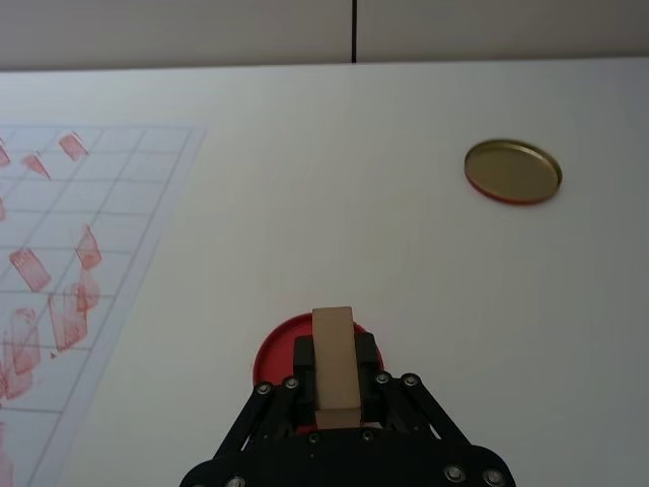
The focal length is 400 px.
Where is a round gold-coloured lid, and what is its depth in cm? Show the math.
Location: (512, 170)
Edges: (465, 160), (560, 184)
Span in pixels = √((560 − 465)² + (184 − 160)²) = 98 px
Real span ≈ 6.7 cm
Depth = focal length × real span ÷ span in pixels = 400 × 6.7 ÷ 98 = 27.3 cm
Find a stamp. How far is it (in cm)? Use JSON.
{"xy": [334, 368], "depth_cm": 15.8}
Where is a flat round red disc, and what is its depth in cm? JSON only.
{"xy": [275, 355], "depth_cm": 20.6}
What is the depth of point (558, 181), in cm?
27.8
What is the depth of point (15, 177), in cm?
30.1
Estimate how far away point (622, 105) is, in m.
0.334
